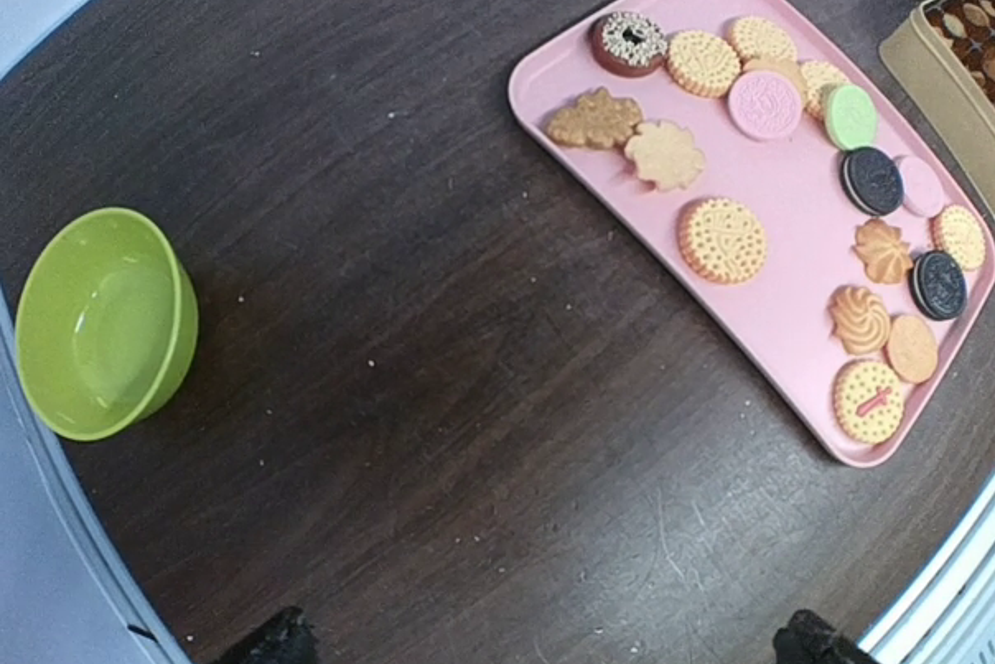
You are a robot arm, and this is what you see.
[request] With 12 o'clock as straight ahead, which is closer to the direction of the green bowl at (107, 308) for a viewer at the camera looking where it looks: 3 o'clock or 9 o'clock?
[reply] 9 o'clock
[request] For someone facing the lens head-on, which arm, right or left, could reach the pink tray at (778, 320) without crossing their body?
[reply] Left
